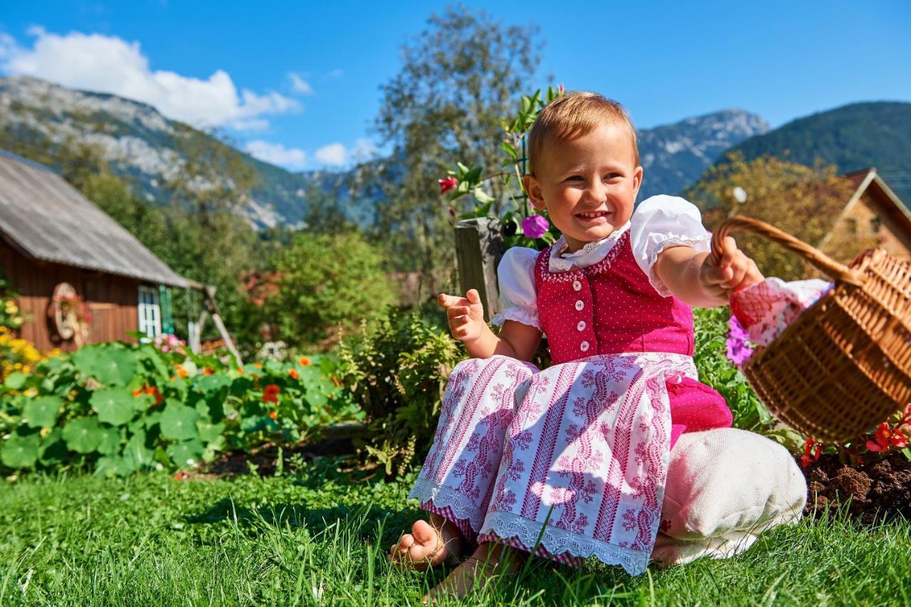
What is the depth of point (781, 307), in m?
1.22
